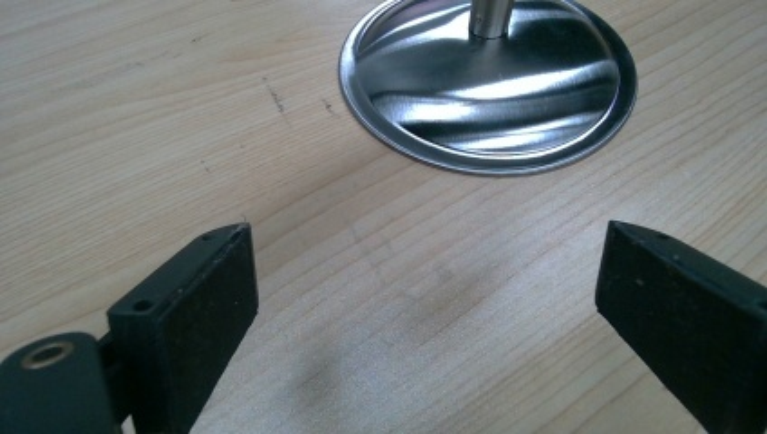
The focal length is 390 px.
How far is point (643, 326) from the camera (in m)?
0.08
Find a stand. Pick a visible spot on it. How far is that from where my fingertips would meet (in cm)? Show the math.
Where the fingertips would meet: pixel (417, 243), depth ≈ 11.4 cm
Stand: pixel (489, 82), depth ≈ 18.7 cm
Forward = object depth − fingertip depth = 18.7 − 11.4 = 7.3 cm
Right of the fingertips ≈ 4.1 cm
Down from the fingertips ≈ -7.2 cm
Total distance = √(forward² + right² + down²) = √(7.3² + 4.1² + (-7.2)²) = 11.0 cm
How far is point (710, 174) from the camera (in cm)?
16.3
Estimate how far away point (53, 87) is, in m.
0.21
